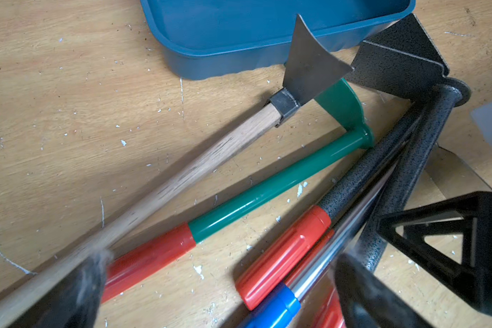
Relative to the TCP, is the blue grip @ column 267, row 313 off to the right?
yes

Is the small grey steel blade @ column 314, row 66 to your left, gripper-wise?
no

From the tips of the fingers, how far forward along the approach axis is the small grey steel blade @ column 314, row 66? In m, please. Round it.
0.16 m

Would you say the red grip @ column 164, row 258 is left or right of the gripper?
left

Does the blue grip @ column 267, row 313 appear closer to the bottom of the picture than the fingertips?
yes

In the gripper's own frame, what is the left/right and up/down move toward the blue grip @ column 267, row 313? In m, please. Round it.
right: 0.05 m / down: 0.14 m

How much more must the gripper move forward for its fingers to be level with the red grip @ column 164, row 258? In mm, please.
83 mm

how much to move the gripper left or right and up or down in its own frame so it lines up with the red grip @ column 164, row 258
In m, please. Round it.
left: 0.04 m / down: 0.11 m

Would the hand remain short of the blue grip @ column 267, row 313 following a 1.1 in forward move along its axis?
yes

